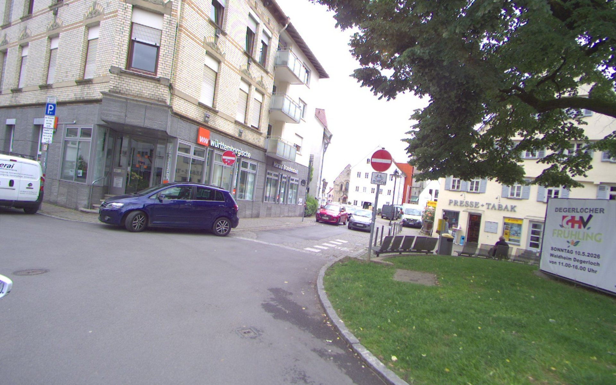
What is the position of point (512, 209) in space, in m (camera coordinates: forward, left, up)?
(20.94, -13.41, -0.55)

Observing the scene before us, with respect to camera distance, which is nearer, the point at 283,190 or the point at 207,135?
the point at 207,135

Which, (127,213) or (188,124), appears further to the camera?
(188,124)

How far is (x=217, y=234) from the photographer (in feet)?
34.2

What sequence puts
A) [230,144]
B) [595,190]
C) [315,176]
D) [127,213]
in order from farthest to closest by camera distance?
[315,176]
[595,190]
[230,144]
[127,213]

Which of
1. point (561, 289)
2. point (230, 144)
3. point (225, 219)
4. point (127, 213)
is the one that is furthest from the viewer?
point (230, 144)

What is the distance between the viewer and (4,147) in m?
15.4

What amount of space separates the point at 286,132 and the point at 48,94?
12673mm

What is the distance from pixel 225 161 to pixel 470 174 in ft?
29.5

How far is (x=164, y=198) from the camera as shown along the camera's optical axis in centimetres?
928

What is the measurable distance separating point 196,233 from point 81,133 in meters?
6.13

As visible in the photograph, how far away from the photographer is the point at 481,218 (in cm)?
2218

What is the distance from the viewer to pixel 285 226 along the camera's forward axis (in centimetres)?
1703

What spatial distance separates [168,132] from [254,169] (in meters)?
6.97

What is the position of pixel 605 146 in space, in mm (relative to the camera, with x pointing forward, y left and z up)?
(10871, -10174, 1810)

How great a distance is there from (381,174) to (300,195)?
678 inches

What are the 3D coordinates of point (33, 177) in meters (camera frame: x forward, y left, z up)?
(9.83, 8.58, 0.70)

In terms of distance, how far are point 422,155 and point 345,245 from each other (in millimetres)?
5652

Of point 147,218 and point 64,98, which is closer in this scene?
point 147,218

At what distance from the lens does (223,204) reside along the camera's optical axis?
10.5 m

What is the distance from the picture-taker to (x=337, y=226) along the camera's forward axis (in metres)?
22.0

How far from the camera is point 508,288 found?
6.14m

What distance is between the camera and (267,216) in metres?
20.5
